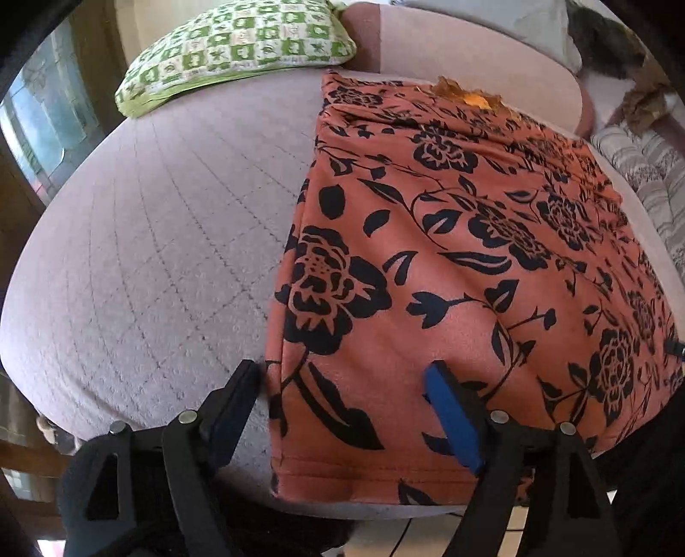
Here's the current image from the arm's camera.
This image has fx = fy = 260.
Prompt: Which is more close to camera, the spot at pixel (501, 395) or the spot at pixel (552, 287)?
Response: the spot at pixel (501, 395)

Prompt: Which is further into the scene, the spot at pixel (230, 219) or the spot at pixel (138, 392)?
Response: the spot at pixel (230, 219)

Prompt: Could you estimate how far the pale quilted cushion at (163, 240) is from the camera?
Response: around 153mm

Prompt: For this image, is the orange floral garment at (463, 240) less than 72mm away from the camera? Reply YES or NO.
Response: NO

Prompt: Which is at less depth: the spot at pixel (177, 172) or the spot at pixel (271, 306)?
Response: the spot at pixel (271, 306)

